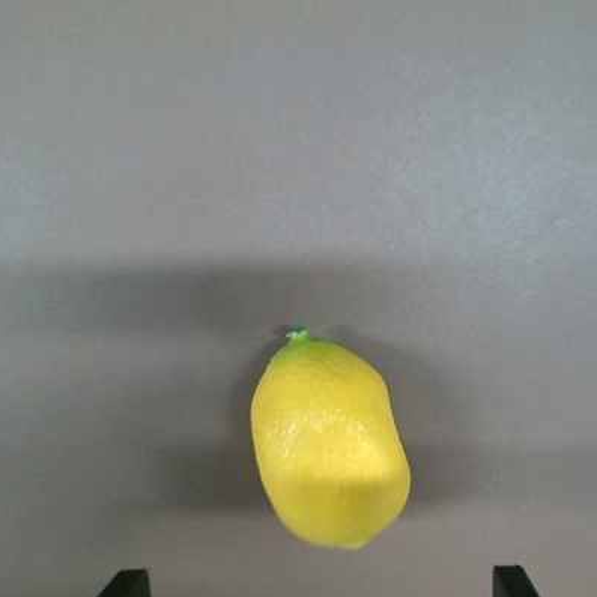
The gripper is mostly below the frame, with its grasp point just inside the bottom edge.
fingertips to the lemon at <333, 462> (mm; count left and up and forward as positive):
[-1, 18, 51]
